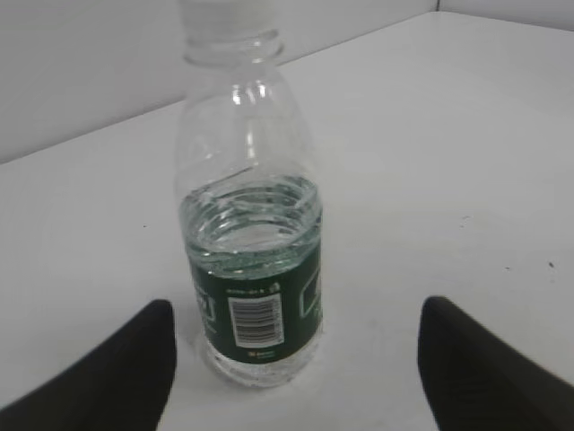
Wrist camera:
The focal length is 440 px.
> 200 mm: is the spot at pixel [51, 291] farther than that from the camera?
Yes
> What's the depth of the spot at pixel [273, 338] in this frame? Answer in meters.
About 0.190 m.
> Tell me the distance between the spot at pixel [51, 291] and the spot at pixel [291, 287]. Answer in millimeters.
~180 mm
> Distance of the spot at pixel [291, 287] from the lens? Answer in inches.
Maybe 7.0 in.
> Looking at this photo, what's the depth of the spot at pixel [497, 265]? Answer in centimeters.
Around 27.2 cm.
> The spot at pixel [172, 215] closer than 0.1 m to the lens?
No
